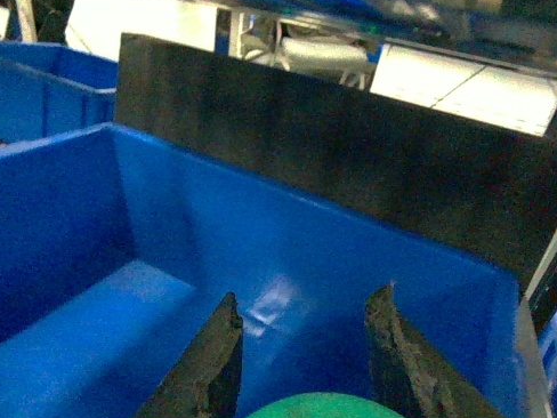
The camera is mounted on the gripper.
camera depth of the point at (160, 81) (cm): 51
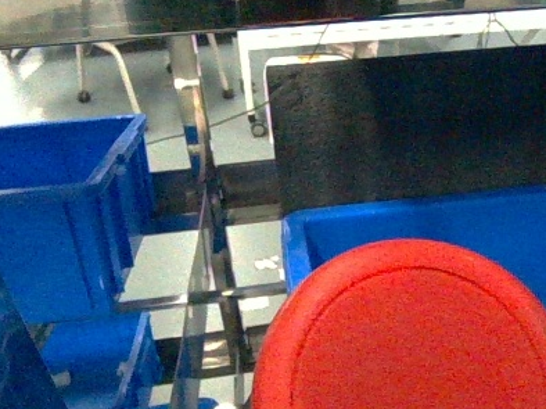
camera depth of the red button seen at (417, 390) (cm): 6
